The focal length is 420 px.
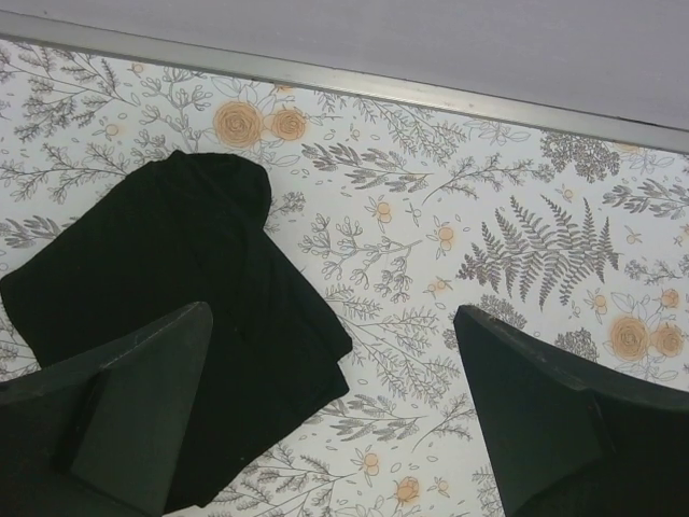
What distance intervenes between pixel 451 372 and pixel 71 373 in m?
0.311

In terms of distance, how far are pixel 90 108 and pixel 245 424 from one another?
0.887 feet

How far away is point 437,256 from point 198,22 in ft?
0.891

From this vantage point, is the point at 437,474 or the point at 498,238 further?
the point at 498,238

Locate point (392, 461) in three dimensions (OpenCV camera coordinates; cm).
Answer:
(4.5, 15.8, 33.5)

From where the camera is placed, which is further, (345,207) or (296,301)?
(345,207)

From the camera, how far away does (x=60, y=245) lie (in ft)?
0.957

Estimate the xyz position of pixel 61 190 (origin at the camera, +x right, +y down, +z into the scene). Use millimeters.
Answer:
(-208, -55, 317)

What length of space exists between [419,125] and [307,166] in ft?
0.344

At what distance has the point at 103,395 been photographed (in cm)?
8.3

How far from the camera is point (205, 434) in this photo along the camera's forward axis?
0.301 metres

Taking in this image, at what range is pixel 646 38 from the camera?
12.26 inches

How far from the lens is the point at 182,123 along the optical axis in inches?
13.18

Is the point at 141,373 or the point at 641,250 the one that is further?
the point at 641,250

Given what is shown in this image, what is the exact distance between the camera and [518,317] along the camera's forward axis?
361mm

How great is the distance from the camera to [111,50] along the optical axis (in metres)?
0.338

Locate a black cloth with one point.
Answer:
(182,299)

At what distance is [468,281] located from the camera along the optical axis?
35.8 centimetres
